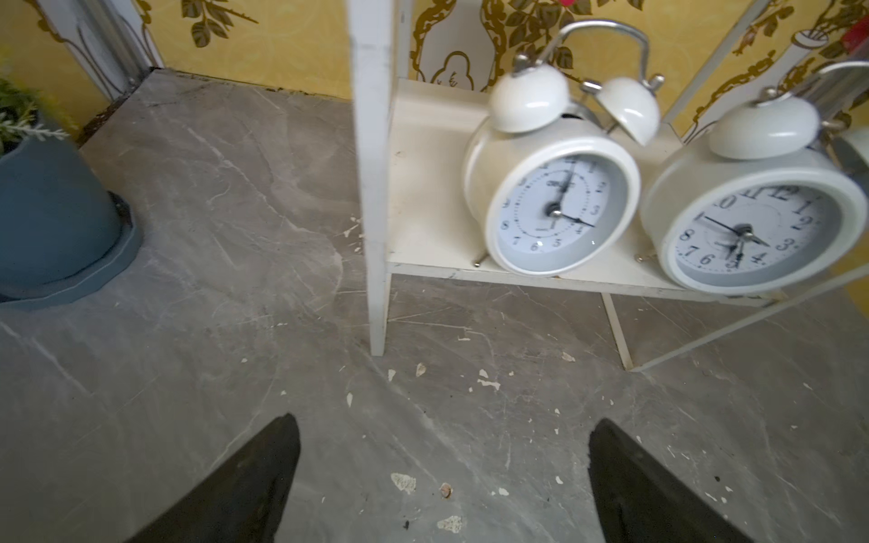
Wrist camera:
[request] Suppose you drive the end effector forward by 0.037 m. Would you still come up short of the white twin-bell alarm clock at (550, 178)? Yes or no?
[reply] yes
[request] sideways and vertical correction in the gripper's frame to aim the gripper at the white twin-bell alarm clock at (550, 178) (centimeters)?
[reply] You'd move 5.3 cm to the right and 5.7 cm up.
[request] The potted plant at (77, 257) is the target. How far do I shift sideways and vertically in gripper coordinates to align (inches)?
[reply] The sideways and vertical offset from the gripper's axis to the potted plant at (77, 257) is 13.5 in to the left and 1.5 in down.
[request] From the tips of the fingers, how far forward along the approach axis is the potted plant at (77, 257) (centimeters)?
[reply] Close to 19.8 cm.
